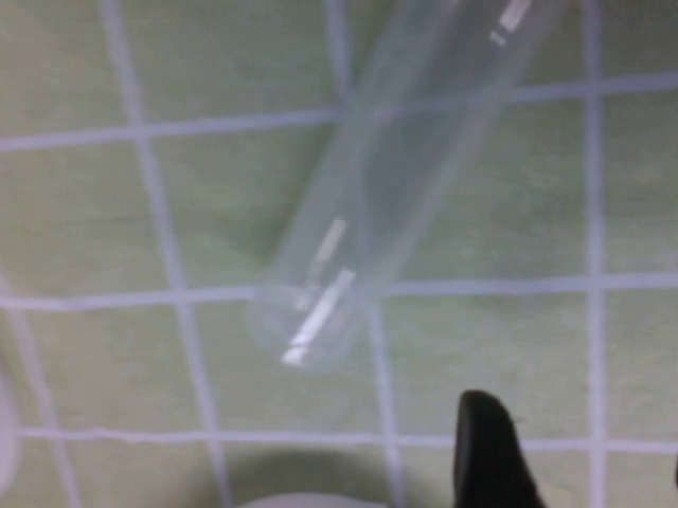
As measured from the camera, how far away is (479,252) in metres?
0.160

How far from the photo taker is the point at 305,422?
18.7cm

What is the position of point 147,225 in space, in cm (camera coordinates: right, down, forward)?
(-5.0, -1.0, 17.6)

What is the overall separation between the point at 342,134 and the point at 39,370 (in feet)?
0.389

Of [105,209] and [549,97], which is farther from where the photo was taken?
[105,209]

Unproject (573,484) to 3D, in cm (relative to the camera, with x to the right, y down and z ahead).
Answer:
(6.5, 6.0, 17.4)

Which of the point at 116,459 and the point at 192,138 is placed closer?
the point at 192,138

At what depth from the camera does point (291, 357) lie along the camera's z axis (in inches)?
7.16

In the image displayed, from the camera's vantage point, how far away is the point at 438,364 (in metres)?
0.172

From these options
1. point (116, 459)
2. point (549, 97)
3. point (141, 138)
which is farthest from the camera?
point (116, 459)

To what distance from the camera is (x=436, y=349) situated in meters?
0.171

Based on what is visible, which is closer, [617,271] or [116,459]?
[617,271]

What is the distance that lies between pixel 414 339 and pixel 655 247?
6.2 cm

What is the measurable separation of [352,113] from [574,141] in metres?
0.052

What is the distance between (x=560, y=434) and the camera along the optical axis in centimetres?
17.0

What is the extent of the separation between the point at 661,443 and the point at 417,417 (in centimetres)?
6.2

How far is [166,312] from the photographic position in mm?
185

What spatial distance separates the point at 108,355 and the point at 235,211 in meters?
0.062

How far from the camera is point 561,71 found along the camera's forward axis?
14.2cm

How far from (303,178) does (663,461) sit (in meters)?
0.118

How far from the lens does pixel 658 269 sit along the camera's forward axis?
0.151m

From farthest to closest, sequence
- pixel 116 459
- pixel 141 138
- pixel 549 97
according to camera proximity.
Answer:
1. pixel 116 459
2. pixel 141 138
3. pixel 549 97

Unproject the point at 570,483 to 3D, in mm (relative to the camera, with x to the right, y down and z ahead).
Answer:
(65, 60, 174)
